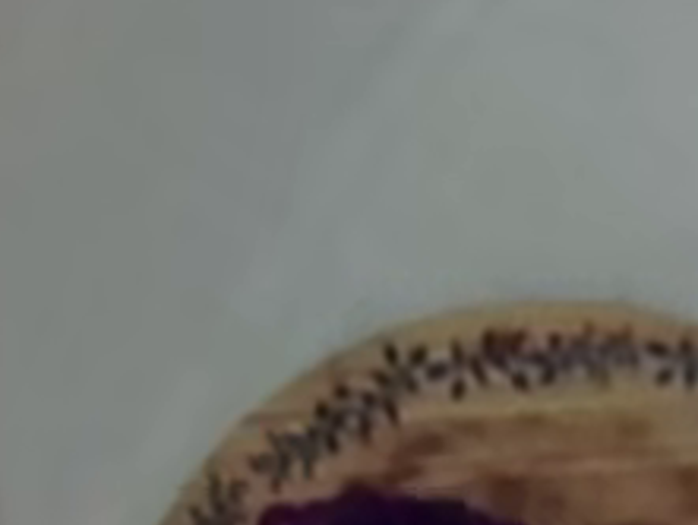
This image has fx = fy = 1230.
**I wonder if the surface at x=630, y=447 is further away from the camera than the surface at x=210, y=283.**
no

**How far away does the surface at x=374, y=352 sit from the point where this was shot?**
roughly 472 mm

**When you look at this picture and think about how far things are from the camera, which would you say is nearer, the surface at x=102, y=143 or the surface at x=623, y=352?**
the surface at x=623, y=352

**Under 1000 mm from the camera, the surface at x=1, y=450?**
yes

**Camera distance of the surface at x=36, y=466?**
roughly 502 mm

